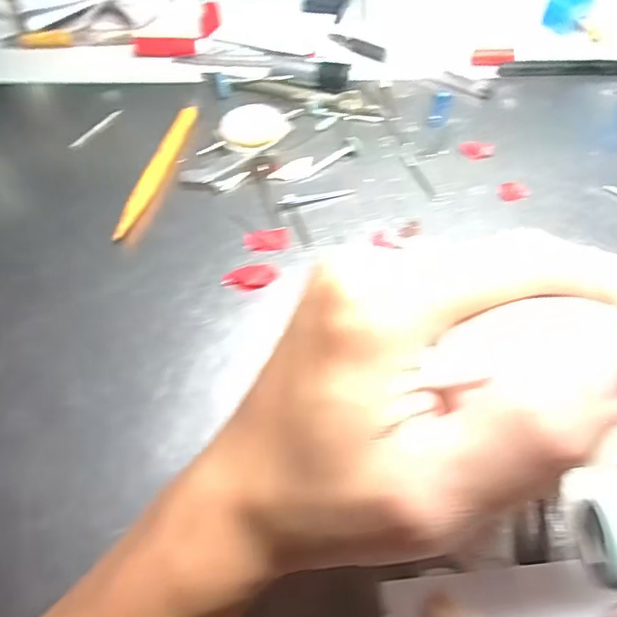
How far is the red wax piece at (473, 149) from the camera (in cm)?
31.2
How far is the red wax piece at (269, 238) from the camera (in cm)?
28.1
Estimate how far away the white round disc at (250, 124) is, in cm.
32.5
